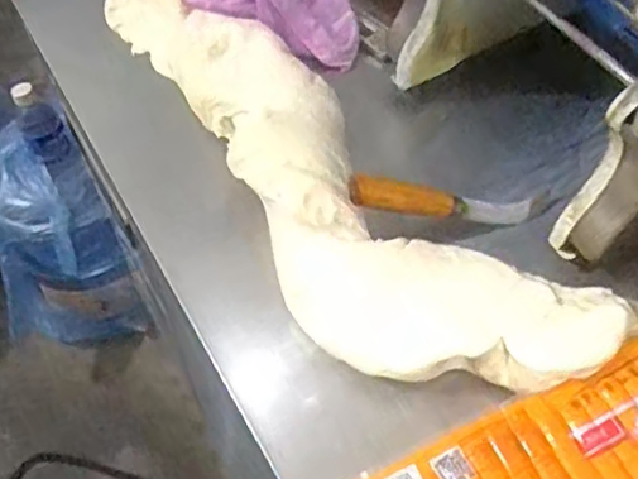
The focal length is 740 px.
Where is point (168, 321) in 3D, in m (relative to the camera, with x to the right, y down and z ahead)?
(-0.284, 0.155, 1.414)

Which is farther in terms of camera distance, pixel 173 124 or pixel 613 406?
pixel 173 124

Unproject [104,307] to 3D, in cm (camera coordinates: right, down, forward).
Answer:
(-39.6, 12.6, 138.3)

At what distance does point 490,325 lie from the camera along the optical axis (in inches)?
20.87

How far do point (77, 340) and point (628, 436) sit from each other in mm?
1165

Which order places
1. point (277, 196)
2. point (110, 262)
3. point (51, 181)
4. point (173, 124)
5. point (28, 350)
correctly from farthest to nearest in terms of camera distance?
point (28, 350)
point (110, 262)
point (51, 181)
point (173, 124)
point (277, 196)

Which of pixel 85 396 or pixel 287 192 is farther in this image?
pixel 85 396

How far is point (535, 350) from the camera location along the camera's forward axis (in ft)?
1.720

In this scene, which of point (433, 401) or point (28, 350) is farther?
point (28, 350)

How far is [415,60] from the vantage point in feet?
2.251

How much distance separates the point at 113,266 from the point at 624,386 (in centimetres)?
96.5

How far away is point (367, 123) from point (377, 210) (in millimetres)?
165

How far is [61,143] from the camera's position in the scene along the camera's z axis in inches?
45.65

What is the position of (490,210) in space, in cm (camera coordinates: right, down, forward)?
(14.5, -2.5, 62.7)

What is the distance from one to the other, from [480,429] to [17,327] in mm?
1148

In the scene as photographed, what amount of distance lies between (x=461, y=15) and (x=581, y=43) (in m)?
0.118

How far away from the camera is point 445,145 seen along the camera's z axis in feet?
2.315

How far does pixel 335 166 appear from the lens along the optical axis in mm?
581

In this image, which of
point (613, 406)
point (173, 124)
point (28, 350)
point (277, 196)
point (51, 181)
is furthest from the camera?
point (28, 350)

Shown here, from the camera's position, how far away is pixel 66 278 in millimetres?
1297

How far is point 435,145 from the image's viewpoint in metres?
0.705

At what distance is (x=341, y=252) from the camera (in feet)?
1.801

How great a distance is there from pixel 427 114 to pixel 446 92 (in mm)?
32
